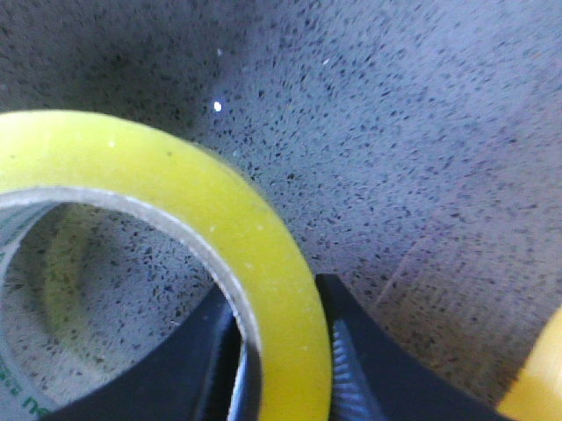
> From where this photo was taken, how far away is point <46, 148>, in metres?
0.078 m
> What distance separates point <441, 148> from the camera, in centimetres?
18.8 cm
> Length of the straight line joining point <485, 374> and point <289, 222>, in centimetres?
10.8 cm
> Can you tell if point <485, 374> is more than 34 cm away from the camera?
no
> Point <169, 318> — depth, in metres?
0.173 m
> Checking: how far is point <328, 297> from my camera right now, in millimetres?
95 mm
